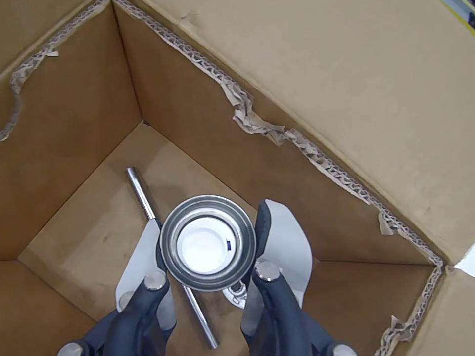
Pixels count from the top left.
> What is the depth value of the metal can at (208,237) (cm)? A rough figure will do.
Estimated at 11 centimetres.
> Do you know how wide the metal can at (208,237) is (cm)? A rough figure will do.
Approximately 4 centimetres.
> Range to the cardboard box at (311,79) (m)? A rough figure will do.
Around 0.16 metres.
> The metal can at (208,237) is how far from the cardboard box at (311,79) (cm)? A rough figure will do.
It's about 13 centimetres.
